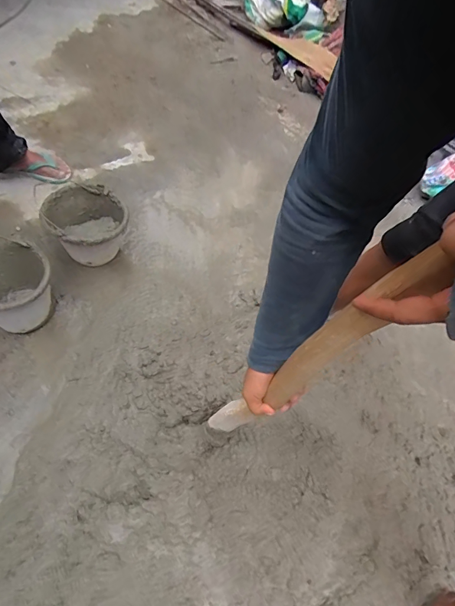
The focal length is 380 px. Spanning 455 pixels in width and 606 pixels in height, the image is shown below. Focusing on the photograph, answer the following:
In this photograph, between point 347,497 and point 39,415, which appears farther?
point 39,415

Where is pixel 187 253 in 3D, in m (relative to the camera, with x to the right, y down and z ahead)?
(-0.133, -0.158, 1.243)

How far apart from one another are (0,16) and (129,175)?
3.817 ft

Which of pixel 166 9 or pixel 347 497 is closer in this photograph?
pixel 347 497

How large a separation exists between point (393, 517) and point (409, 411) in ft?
0.954

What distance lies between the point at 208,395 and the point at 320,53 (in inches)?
63.23

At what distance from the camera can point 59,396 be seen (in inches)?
35.20

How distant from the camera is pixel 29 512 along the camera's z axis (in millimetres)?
724

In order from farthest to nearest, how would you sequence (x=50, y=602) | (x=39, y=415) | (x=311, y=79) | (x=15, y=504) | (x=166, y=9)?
1. (x=166, y=9)
2. (x=311, y=79)
3. (x=39, y=415)
4. (x=15, y=504)
5. (x=50, y=602)

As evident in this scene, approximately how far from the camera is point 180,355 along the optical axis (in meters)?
0.929

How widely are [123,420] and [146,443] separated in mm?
79

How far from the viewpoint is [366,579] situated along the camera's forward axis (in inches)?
26.46

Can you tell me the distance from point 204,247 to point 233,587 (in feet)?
3.067

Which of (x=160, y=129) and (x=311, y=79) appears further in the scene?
(x=311, y=79)

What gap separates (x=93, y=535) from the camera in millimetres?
689

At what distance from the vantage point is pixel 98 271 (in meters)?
1.164

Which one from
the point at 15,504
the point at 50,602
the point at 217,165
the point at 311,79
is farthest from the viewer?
the point at 311,79

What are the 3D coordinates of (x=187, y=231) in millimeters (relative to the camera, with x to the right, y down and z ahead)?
(-139, -237, 1304)

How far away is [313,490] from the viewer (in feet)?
2.375

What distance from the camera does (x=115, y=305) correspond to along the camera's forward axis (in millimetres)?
1078

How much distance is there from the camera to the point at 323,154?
1.111ft

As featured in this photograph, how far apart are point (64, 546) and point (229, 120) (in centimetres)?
157.9

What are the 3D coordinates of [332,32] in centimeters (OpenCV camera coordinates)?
(44.7, -116.7, 178.7)
